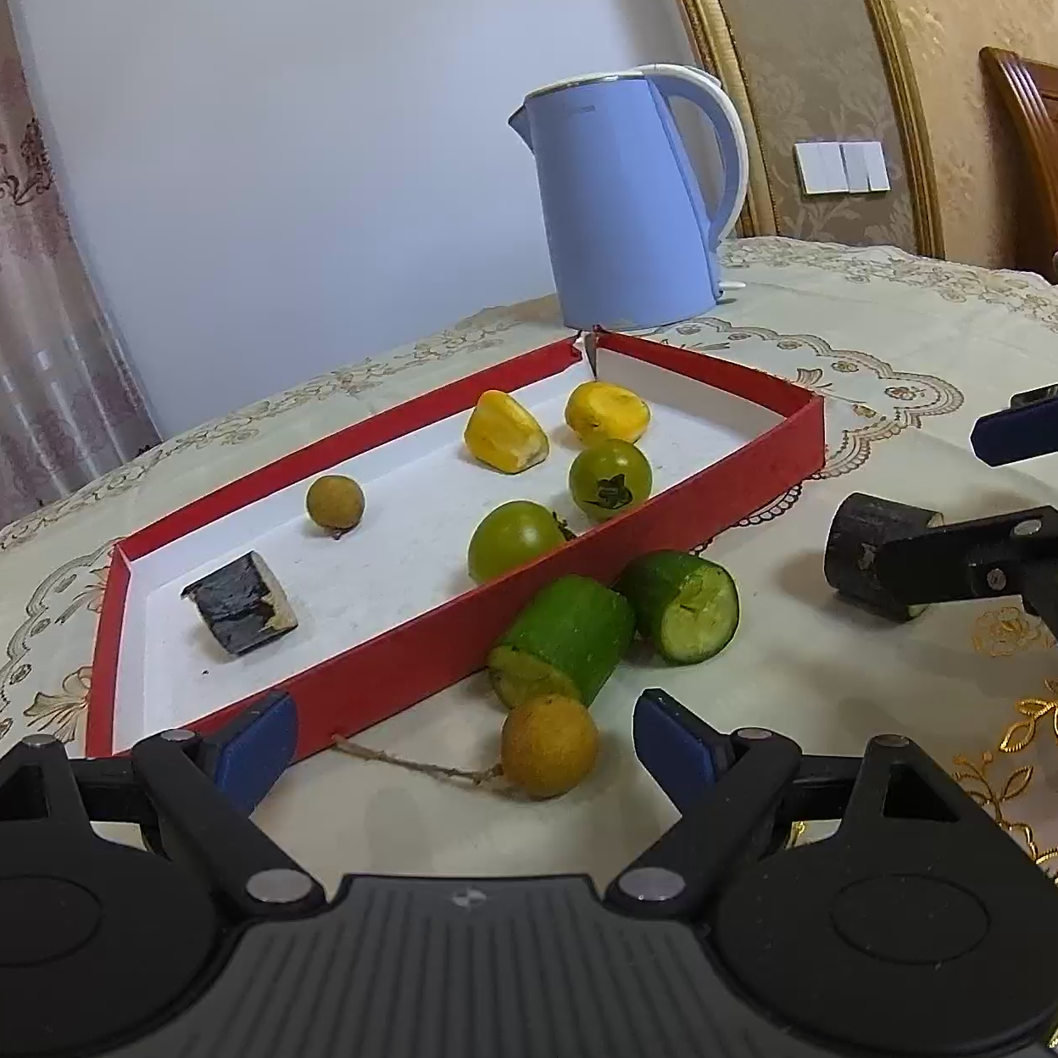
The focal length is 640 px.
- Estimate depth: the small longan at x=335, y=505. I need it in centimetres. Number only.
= 30.1
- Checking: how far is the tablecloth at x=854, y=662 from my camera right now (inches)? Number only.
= 6.4
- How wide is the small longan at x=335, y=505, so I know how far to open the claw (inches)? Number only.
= 1.2
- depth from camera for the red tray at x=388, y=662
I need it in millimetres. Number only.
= 185
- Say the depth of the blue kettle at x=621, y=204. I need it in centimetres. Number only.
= 45.8
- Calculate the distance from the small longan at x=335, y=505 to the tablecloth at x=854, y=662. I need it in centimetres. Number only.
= 23.3
